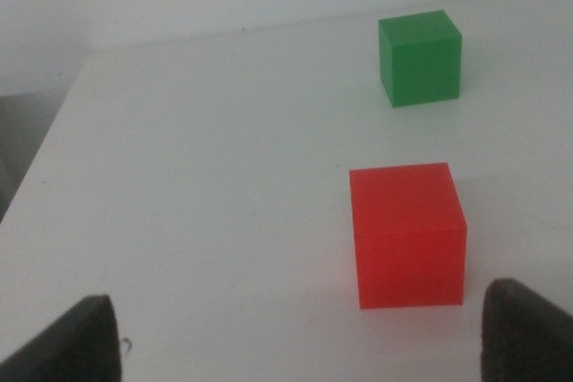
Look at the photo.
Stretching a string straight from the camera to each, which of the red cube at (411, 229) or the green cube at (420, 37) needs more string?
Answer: the green cube
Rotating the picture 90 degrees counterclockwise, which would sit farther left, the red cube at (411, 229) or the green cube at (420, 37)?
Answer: the green cube
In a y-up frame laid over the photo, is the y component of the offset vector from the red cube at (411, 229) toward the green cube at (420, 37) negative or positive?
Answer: positive
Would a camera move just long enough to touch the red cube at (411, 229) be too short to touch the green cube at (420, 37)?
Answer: yes
